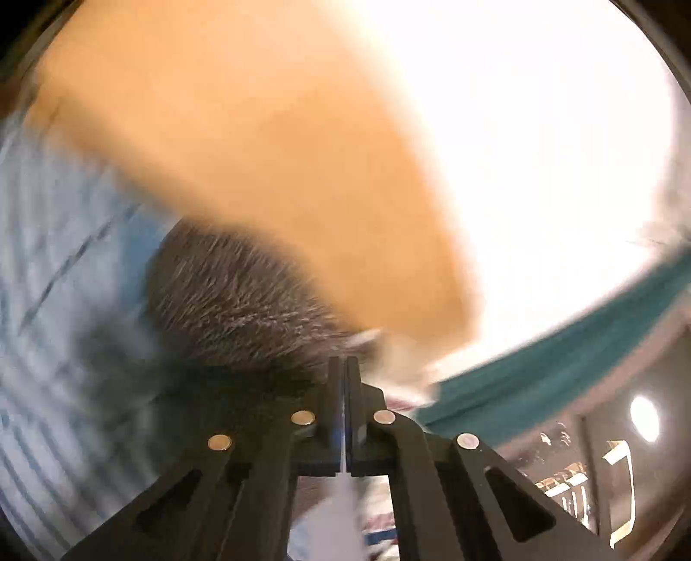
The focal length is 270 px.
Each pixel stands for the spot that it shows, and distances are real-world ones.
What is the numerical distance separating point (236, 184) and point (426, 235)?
14.30 inches

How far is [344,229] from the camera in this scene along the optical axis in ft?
1.503

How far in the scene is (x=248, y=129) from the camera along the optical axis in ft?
0.976

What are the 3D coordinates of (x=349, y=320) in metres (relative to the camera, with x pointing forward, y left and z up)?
(0.676, -0.012, -0.079)

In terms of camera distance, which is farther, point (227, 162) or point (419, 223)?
point (419, 223)

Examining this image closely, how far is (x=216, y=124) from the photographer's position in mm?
279

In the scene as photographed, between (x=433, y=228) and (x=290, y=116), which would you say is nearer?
(x=290, y=116)

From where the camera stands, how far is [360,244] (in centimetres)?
48.9

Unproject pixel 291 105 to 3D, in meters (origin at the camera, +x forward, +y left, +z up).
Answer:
(0.286, 0.070, 0.243)

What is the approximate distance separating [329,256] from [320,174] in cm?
16.6

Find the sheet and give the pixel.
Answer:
(52, 258)

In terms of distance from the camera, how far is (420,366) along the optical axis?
0.818 metres

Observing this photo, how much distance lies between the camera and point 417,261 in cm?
55.4

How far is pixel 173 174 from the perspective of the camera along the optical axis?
31.9cm

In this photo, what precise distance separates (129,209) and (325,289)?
0.417 meters

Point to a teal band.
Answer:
[561,367]

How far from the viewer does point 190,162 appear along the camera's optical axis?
0.312 metres

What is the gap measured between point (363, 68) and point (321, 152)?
0.461ft

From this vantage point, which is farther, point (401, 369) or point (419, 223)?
point (401, 369)
